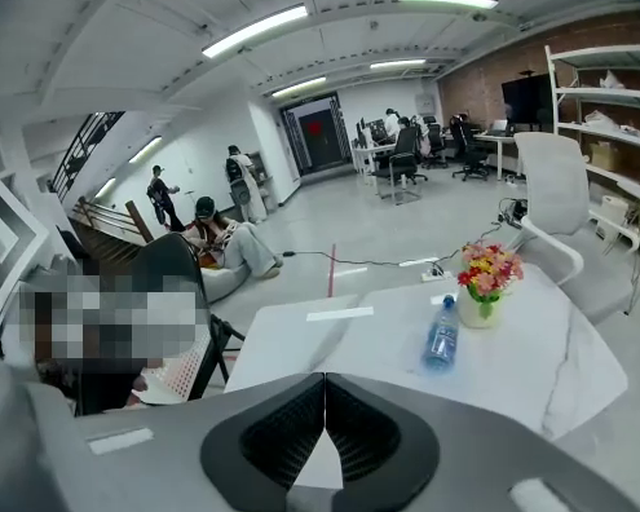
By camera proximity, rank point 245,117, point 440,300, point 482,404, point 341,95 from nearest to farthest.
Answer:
point 482,404
point 440,300
point 245,117
point 341,95

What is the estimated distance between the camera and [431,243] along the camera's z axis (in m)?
1.49

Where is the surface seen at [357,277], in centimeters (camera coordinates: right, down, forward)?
(27.2, 15.3, 138.7)

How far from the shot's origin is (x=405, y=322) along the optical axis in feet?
1.50

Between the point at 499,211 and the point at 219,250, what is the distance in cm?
292.2

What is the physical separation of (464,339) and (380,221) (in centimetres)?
189.5

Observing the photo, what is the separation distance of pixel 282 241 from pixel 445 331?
2255 millimetres

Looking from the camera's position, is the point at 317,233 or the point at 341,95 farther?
the point at 341,95

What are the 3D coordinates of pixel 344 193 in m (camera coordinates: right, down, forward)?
(0.471, -1.227, 3.728)

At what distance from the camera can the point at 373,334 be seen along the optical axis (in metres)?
0.46

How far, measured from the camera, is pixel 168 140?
11.697 ft

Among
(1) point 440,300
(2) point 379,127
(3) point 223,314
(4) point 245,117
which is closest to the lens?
(1) point 440,300

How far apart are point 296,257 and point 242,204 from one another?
6.875ft

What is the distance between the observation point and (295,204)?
4.01 meters

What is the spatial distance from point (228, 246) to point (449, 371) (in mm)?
1748

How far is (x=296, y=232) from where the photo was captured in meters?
2.57

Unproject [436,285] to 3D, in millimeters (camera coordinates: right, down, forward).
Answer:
(354, 83, 533)

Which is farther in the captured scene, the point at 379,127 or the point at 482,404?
the point at 379,127

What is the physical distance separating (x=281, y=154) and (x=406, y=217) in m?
3.96

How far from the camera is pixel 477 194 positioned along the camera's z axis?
7.143 feet

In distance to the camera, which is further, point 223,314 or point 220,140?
point 220,140

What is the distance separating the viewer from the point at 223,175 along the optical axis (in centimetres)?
398.4

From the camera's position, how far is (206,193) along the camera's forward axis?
419.0 centimetres
